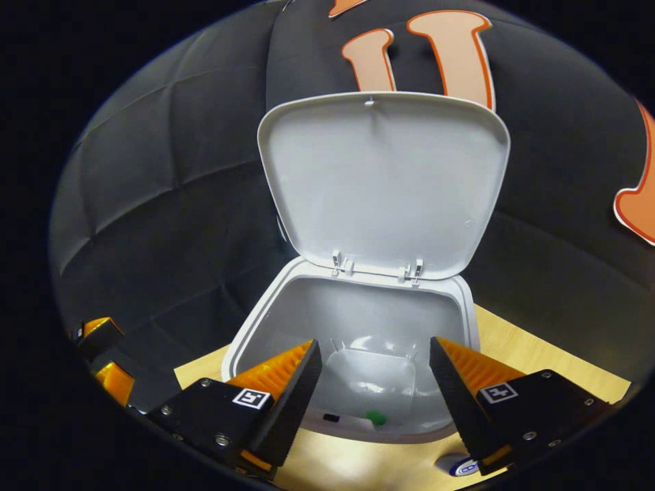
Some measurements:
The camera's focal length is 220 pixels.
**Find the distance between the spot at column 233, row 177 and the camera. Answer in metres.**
0.667

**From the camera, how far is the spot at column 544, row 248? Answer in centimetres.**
22.7

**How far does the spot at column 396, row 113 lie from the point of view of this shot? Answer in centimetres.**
13.8

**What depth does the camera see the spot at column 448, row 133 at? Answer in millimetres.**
132

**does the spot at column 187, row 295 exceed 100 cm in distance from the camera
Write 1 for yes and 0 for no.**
0

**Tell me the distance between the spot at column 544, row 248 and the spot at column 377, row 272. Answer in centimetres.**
29.6

